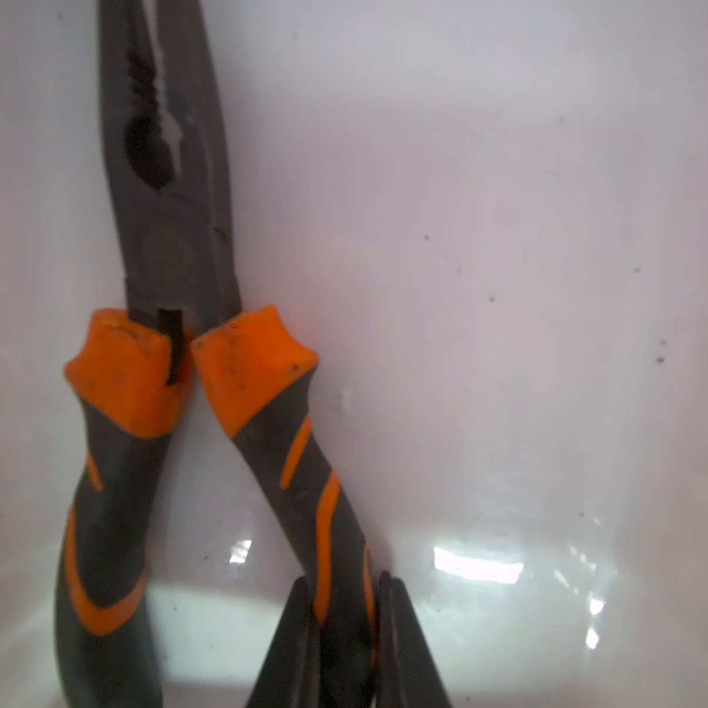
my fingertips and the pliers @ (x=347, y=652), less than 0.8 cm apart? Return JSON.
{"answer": false}
